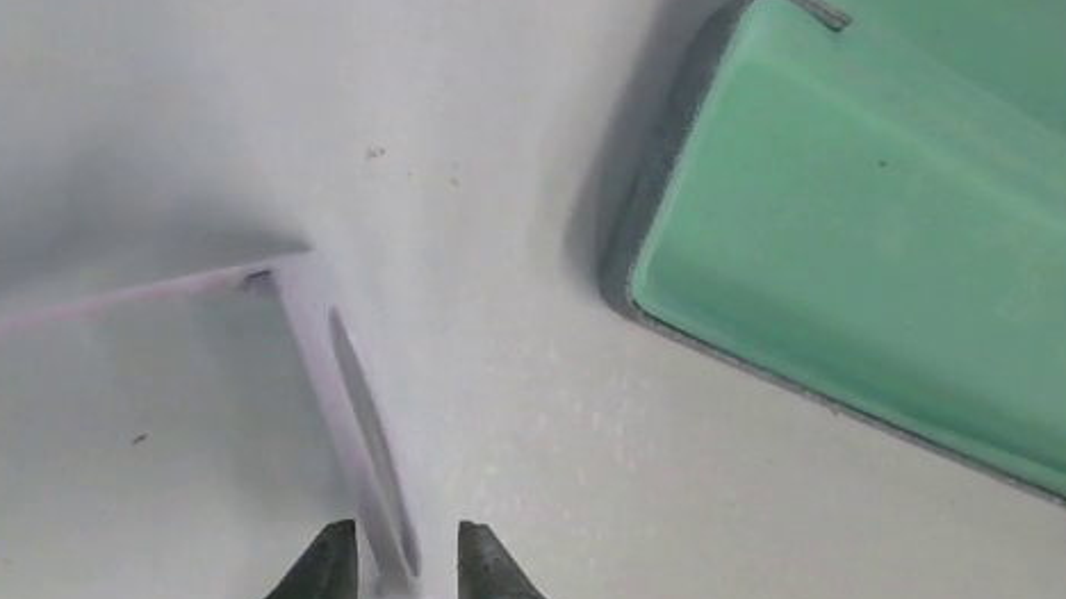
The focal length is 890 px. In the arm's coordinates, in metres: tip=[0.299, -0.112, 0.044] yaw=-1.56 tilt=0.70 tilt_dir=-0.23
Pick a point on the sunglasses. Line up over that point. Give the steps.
Sunglasses: pixel (326, 372)
Going straight down, the gripper lands at: (374, 475)
Error right in the image ≈ -0.009 m
Error up in the image ≈ 0.021 m
Image right, in the arm's axes = (cos(yaw), sin(yaw)) = (cos(-1.56), sin(-1.56)) = (0.011, -1.000)
Image up, in the arm's axes = (-sin(yaw), cos(yaw)) = (1.000, 0.011)
Move = error right · image right + error up · image up = -0.009 · (0.011, -1.000) + 0.021 · (1.000, 0.011) = (0.021, 0.009) m
Goal = tip + move = (0.299, -0.112) + (0.021, 0.009) = (0.320, -0.103) m
Length of the move = √(0.021² + 0.009²) = 0.023 m
Lined up to begin with (within 0.02 m)? 0.023 ≥ 0.02, so no
